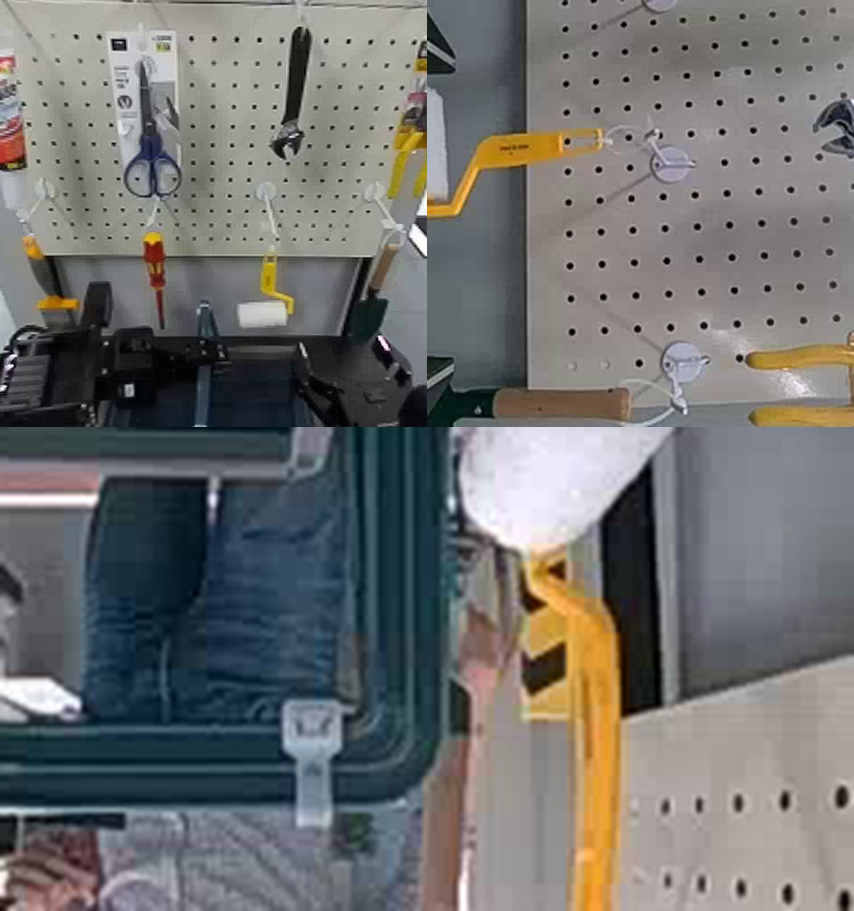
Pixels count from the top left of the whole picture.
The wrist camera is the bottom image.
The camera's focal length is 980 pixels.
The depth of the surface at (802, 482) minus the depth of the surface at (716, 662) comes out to -59 millimetres.
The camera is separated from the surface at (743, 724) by 342 millimetres.
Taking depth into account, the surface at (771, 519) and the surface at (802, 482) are 24 millimetres apart.
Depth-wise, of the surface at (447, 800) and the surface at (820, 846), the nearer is the surface at (820, 846).
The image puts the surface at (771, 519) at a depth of 396 millimetres.
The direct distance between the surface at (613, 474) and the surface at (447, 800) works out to 205 millimetres.
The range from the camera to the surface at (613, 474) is 238 millimetres.
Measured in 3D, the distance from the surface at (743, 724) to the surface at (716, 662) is 94 millimetres.
